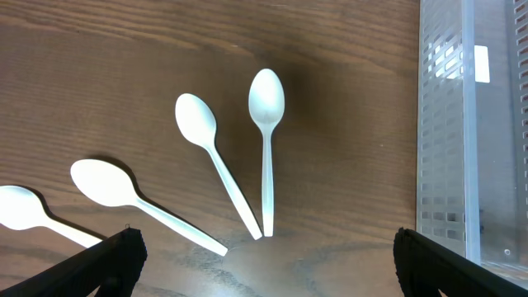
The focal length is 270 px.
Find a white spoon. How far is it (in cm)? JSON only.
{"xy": [266, 93], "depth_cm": 27.9}
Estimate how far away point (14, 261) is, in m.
0.25
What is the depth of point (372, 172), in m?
0.28
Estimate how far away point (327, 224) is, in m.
0.26
